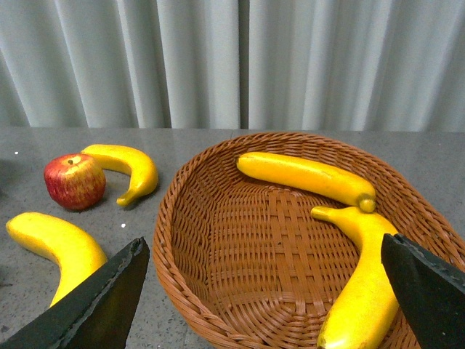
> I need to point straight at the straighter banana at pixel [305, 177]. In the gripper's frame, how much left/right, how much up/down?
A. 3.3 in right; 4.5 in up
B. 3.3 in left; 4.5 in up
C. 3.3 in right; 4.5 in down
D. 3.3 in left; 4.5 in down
C
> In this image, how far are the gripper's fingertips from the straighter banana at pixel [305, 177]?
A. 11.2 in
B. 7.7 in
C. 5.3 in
A
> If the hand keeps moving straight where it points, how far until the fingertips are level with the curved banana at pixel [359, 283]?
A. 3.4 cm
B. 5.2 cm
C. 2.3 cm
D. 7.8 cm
D
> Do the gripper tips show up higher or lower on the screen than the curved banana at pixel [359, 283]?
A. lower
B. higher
B
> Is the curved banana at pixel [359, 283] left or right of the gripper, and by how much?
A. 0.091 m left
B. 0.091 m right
B
